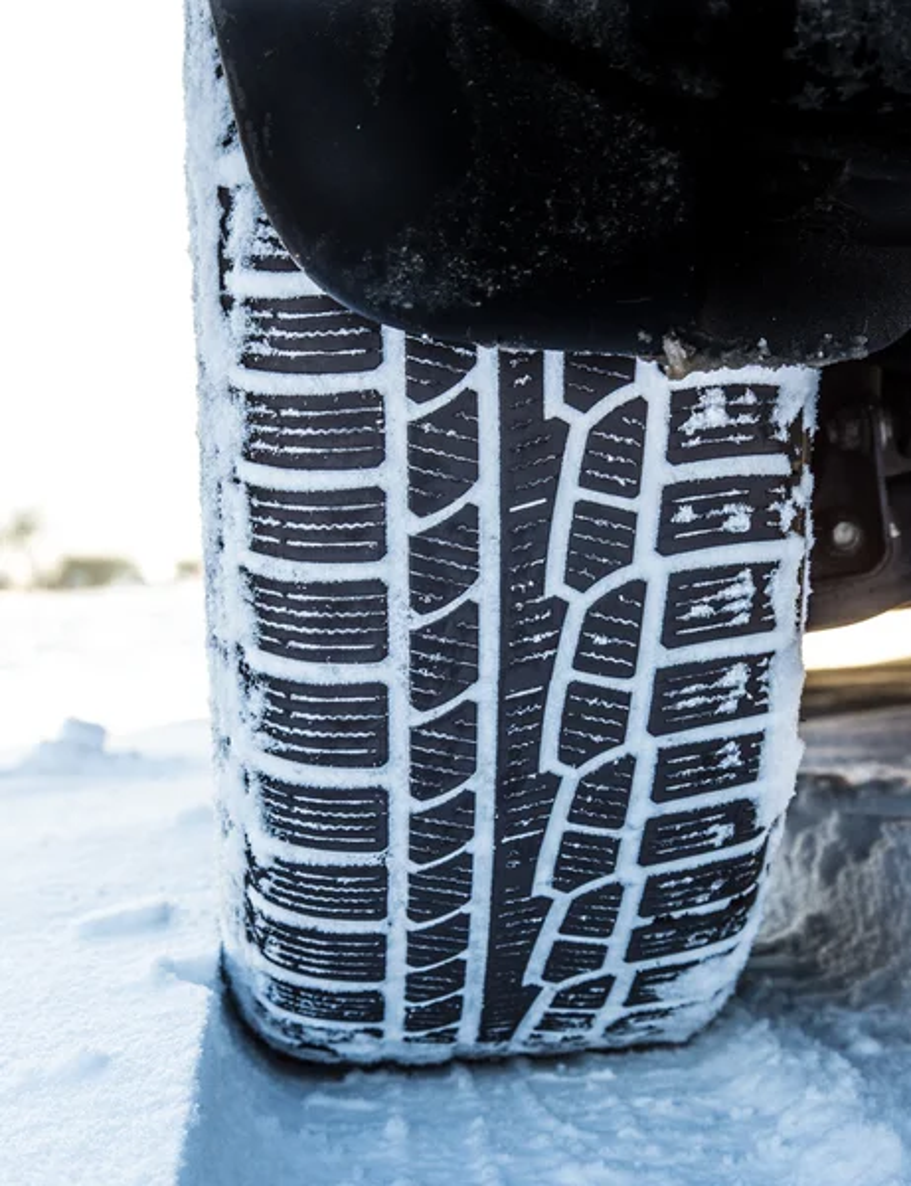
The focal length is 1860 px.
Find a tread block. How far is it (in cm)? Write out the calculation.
Location: (309, 337)
Endpoints: (246, 329), (382, 346)
Apparent span = sqrt((382 - 246)^2 + (346 - 329)^2) = 137 px
Actual span: about 5.0 cm
Distance = focal length * actual span / apparent span = 1860 * 5.0 / 137 = 67.9 cm
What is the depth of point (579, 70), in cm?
56.2
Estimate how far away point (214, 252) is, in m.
0.697
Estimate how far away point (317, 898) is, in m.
0.758
